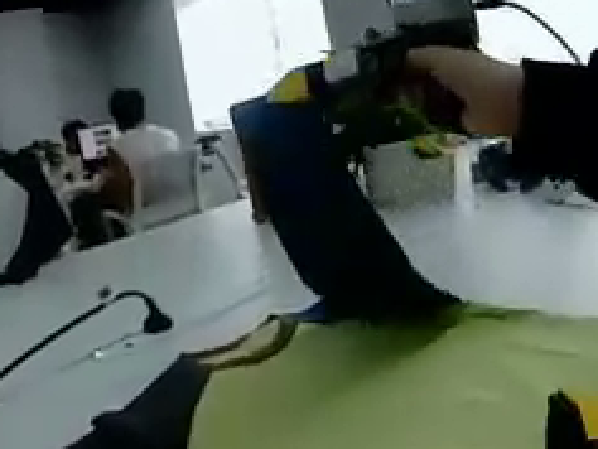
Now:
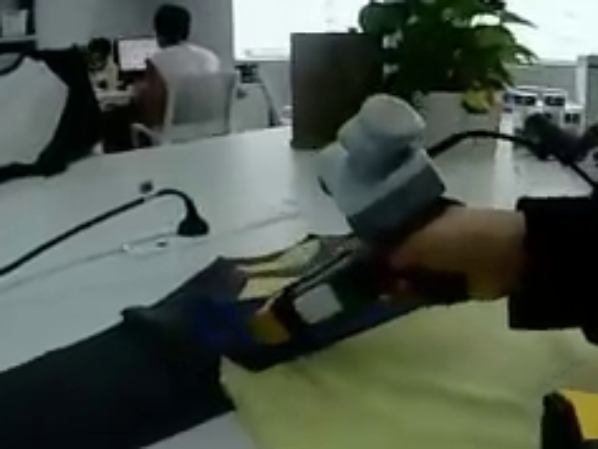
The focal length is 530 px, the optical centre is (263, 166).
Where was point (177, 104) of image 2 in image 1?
[144, 187]
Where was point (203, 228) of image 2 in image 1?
[166, 323]
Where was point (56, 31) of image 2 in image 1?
[17, 127]
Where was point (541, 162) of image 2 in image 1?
[500, 194]
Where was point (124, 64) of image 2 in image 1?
[87, 153]
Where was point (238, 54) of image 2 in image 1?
[198, 126]
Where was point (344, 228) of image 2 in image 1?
[307, 300]
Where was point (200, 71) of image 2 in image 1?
[161, 152]
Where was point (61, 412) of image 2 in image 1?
out of view
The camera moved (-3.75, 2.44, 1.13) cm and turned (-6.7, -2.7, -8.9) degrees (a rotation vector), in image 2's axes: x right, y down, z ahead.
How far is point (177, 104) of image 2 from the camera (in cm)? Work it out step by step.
Same point in image 1: (144, 187)
Lens distortion: small
With the camera's turn undone = (144, 187) rotated by (6.7, 2.7, 8.9) degrees = (172, 109)
Parallax in x = 172 - 177 = -5 px, too small to triangulate
Estimated depth ≈ 280.7 cm
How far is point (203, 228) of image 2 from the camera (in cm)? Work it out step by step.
Same point in image 1: (166, 323)
Lens distortion: too large to triangulate
Estimated depth ≈ 62.7 cm
